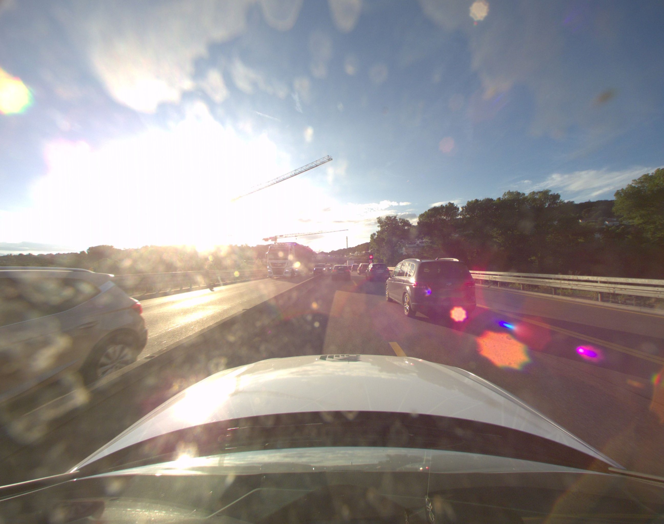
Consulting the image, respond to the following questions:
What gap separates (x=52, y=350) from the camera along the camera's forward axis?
231 cm

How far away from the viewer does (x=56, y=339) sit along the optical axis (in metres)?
2.41

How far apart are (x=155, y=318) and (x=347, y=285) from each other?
1399cm

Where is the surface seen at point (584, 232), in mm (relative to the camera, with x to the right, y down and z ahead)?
(74857, -8410, 75067)

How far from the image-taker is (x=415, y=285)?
6261 millimetres

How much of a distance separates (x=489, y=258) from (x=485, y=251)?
4.19 metres

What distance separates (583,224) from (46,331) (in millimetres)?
111549

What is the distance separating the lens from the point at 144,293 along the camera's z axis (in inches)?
144

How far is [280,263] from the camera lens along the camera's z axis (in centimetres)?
2691

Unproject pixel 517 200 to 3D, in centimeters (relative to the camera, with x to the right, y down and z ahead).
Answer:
(5543, -1811, 7631)

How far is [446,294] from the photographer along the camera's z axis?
19.3ft

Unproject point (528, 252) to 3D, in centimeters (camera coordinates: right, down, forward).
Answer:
(5824, -239, 7556)

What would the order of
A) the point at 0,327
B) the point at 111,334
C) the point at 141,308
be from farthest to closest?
the point at 141,308 > the point at 111,334 > the point at 0,327

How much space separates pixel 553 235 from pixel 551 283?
78636 millimetres

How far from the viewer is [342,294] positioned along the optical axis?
12052 millimetres

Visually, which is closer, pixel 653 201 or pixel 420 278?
pixel 420 278

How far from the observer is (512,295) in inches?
434

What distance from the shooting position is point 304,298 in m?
10.6

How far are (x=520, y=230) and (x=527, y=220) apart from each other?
3548 mm

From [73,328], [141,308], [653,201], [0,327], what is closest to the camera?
[0,327]

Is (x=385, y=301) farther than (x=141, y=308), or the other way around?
(x=385, y=301)

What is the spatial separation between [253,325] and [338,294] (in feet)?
22.2

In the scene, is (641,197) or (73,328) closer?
(73,328)
